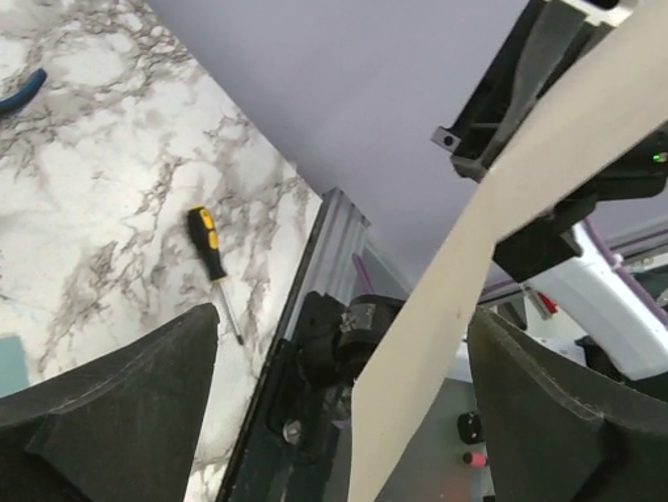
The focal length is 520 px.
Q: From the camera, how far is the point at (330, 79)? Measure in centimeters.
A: 69.7 cm, roughly.
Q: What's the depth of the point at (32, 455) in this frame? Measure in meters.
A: 0.068 m, roughly.
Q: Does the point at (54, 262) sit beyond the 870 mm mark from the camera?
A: no
